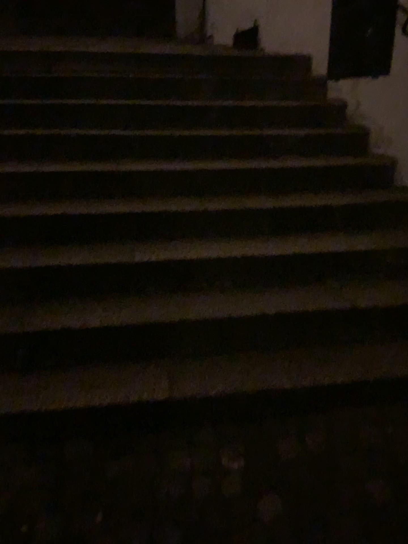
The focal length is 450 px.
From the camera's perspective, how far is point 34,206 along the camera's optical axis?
8.03ft

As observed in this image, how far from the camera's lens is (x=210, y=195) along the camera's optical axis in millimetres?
2459

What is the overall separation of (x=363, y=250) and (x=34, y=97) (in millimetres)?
2394

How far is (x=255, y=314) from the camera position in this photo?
6.44ft

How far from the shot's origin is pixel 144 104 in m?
3.20

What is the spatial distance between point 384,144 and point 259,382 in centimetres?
184

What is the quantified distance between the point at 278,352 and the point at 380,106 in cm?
180

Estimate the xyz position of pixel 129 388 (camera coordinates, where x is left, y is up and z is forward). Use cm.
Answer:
(28, -47, 173)

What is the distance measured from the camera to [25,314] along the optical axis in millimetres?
1915

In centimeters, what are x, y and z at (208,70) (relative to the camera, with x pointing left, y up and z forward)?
(-4, 146, 336)

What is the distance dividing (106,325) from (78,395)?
31cm

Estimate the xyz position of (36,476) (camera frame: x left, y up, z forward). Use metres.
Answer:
(0.55, -0.69, 1.48)

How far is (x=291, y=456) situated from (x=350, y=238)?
123 centimetres

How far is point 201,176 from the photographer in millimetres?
2590

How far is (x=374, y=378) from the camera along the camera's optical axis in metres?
1.85

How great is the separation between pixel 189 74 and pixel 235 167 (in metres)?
1.10

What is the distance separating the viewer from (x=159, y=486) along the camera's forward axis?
146cm

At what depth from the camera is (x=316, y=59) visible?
361cm
